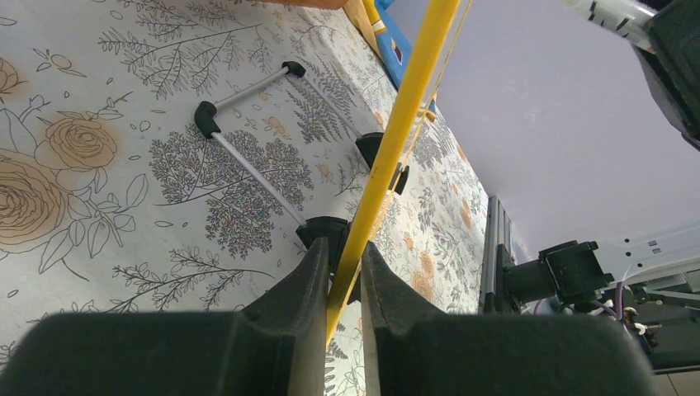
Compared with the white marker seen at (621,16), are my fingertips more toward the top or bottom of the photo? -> Bottom
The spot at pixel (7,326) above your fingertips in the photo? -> No
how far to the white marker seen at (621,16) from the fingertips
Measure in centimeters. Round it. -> About 13 cm
